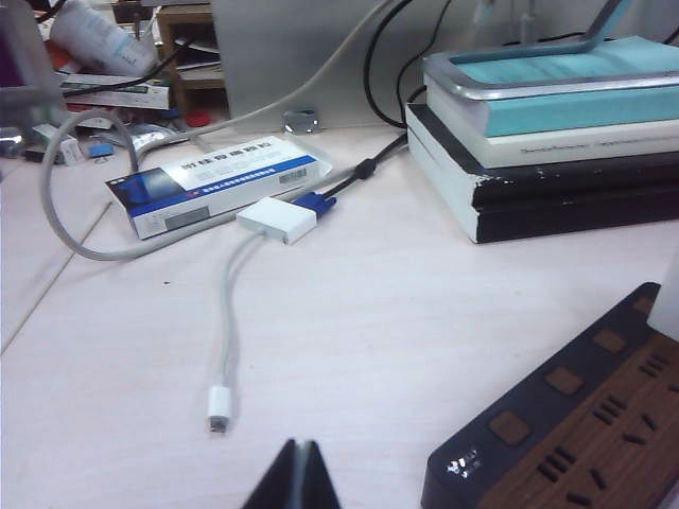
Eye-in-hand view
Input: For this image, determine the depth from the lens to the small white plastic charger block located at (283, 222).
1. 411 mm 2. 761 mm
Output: 1
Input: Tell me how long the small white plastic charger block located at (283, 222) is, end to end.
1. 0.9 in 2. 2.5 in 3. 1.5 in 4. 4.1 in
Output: 2
